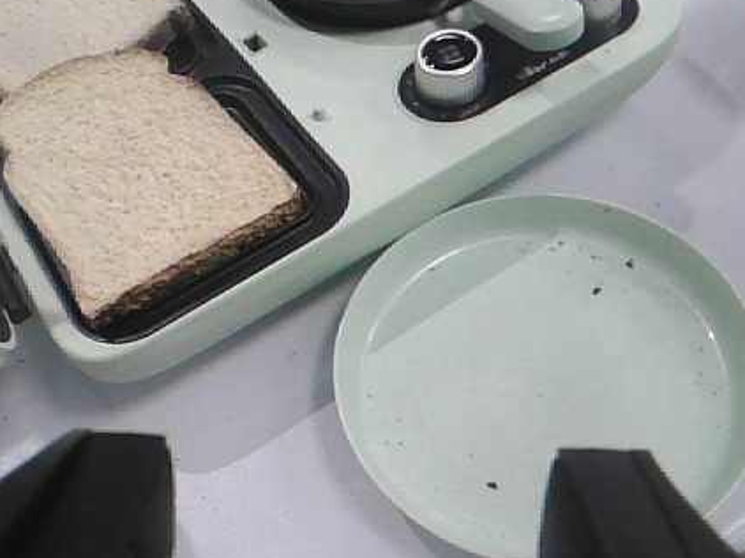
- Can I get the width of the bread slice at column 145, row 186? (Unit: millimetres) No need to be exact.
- 101 millimeters
